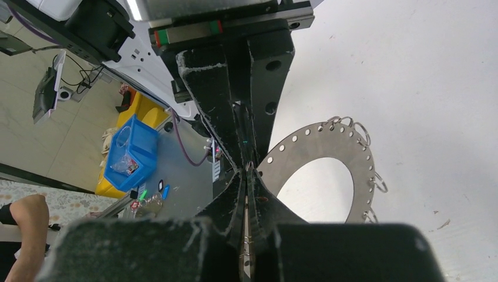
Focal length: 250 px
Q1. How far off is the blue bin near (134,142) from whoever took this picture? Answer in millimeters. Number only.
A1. 862

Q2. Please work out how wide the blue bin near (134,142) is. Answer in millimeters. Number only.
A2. 245

